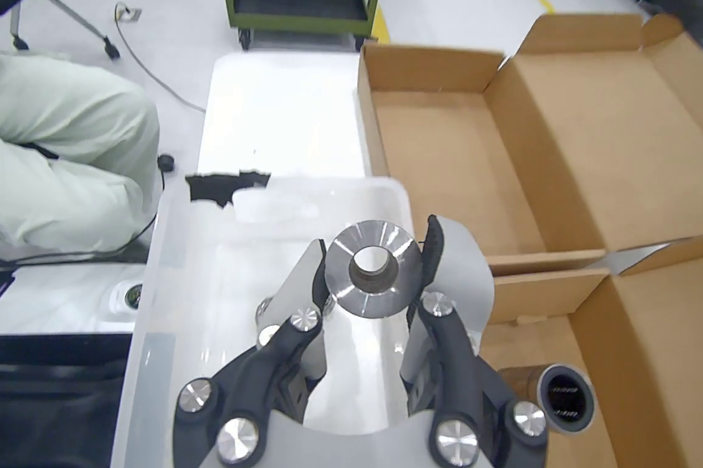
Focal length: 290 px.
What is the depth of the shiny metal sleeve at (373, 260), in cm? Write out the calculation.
Physical span: about 3.8 cm
Opposite edges: (373, 220), (373, 318)
Apparent span = 318 - 220 = 98 px
Distance from the camera = focal length * physical span / apparent span = 290 * 3.8 / 98 = 11.2 cm
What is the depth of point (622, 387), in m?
0.251
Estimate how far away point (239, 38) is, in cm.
135.3
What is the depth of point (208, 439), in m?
0.066
